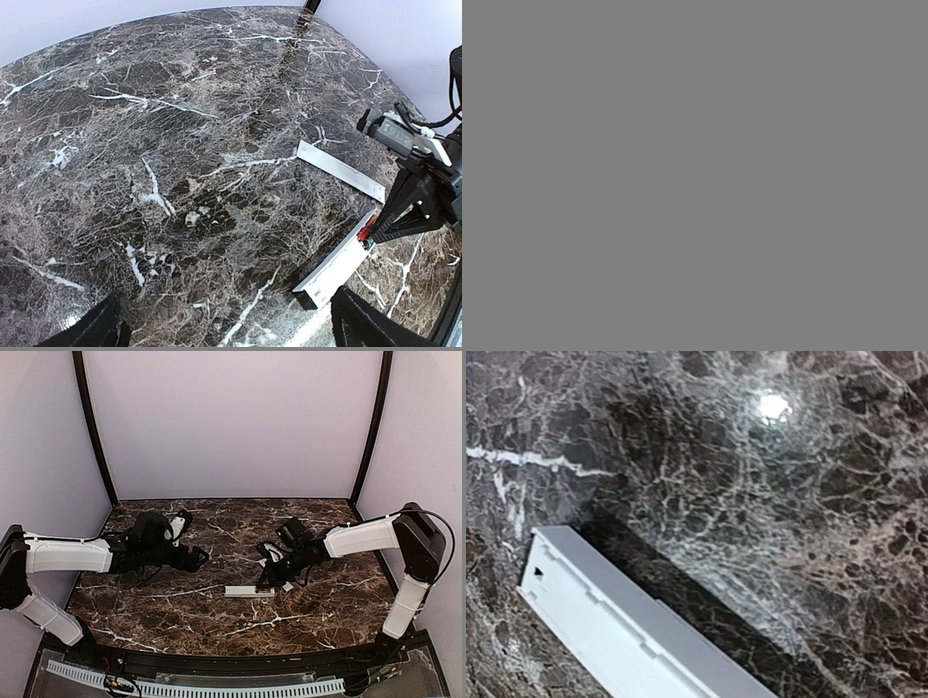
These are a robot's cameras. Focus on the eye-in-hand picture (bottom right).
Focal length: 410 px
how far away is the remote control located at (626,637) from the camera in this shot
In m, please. 0.114
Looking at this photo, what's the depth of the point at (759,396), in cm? 11.6
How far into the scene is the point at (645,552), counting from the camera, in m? 0.141
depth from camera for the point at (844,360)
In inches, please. 4.0
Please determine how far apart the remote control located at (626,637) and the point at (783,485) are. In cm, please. 6.3
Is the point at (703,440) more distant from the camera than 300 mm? No
